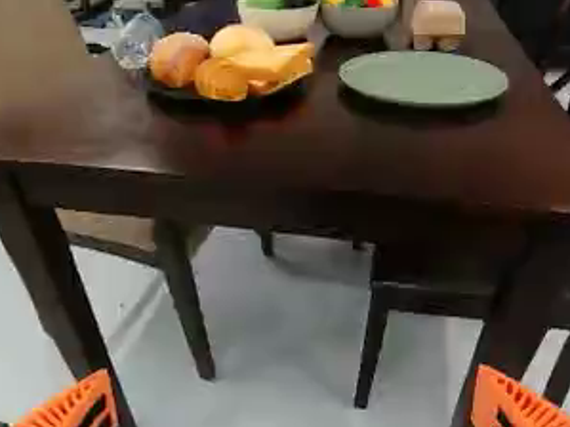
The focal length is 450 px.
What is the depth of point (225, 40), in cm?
72.9
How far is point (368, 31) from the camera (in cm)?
89.2
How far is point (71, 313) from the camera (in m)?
0.692
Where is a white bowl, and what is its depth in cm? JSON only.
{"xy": [286, 25], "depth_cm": 86.7}
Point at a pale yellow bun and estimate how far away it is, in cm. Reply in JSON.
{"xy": [176, 56], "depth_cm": 67.2}
